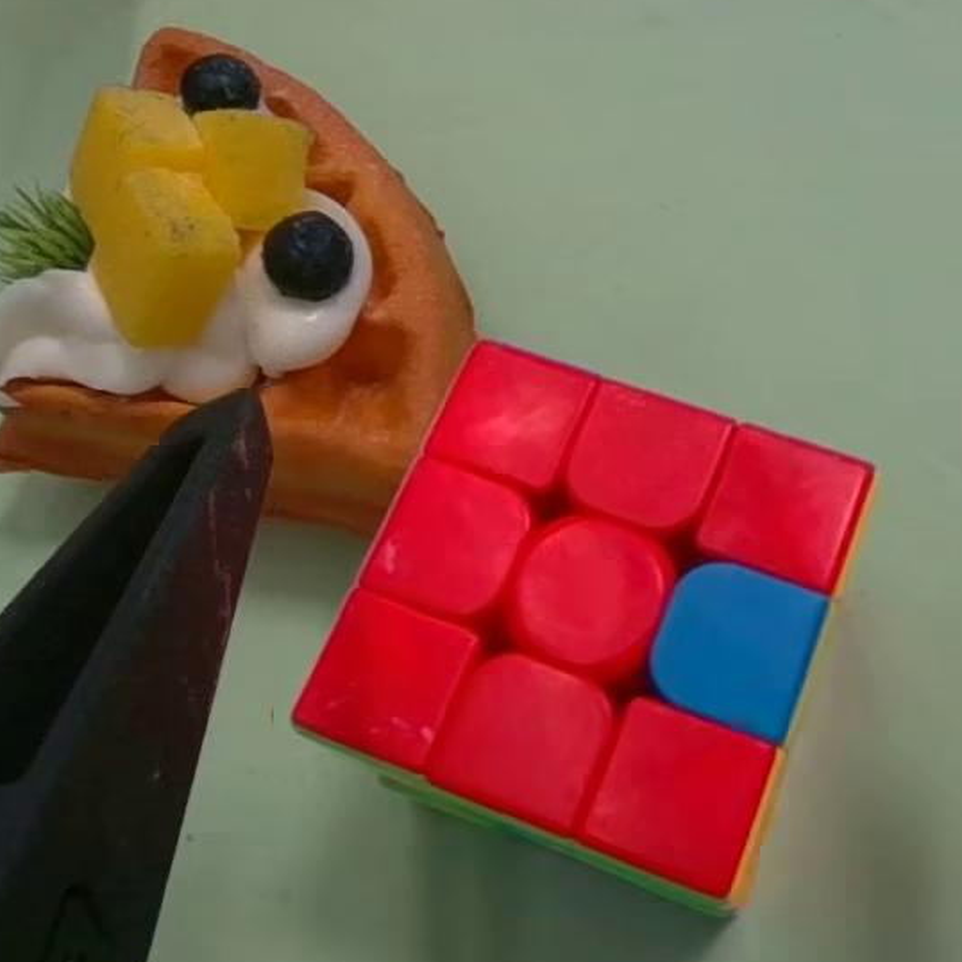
If someone looked at this image through the back of the sheet, on which side of the toy pastry would they see the puzzle cube at 590,623, right or left?

Left

If I poke the toy pastry on its right side, will it slide toward the centre of the photo?

No

Working up from the photo's lower edge, would the toy pastry be met later than the puzzle cube at 590,623?

Yes

